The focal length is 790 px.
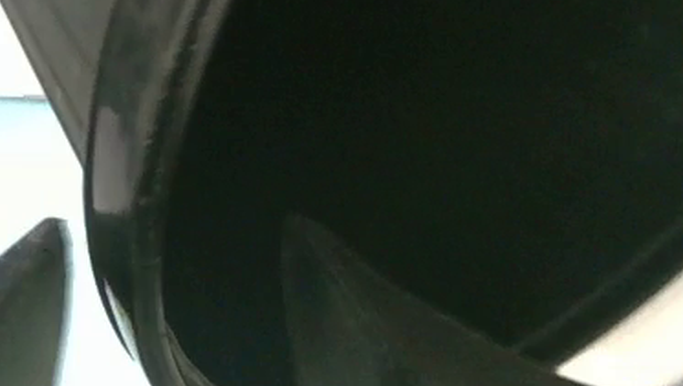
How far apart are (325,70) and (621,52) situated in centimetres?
7.9

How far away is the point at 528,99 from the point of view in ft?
0.765

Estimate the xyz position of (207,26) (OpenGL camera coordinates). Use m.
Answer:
(-0.016, 0.020, -0.092)

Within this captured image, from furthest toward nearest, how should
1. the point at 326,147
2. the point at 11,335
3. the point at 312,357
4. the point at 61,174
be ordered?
the point at 61,174 → the point at 326,147 → the point at 312,357 → the point at 11,335

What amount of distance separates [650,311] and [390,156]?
0.413ft

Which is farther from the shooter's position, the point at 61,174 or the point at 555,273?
the point at 61,174

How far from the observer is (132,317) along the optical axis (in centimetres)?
11.5

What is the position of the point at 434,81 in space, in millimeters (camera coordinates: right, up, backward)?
(25, 32, -233)

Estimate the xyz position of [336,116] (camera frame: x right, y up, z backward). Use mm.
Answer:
(-2, 22, -224)

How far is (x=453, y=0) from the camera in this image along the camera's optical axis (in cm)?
23.0

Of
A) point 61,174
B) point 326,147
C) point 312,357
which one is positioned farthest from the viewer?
point 61,174

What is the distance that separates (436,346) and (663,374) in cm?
23.0

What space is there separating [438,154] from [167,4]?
14.5 centimetres

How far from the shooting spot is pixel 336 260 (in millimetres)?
119

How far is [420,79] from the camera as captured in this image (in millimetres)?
233

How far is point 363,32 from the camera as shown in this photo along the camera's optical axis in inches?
9.06

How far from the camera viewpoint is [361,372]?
0.091 m

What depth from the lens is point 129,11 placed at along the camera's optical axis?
0.096 metres

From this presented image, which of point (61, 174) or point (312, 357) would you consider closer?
point (312, 357)

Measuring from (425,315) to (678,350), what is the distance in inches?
8.59

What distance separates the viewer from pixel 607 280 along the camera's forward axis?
0.747 feet

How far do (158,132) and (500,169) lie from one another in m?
0.148
